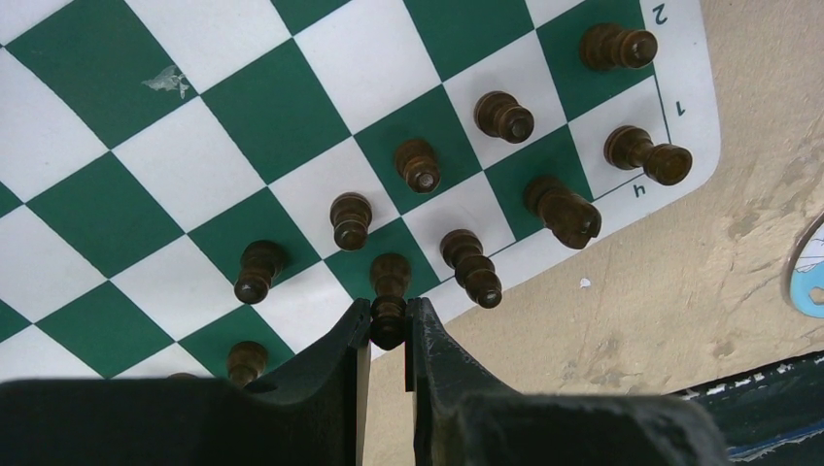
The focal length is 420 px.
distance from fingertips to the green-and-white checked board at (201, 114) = 9.4 centimetres.
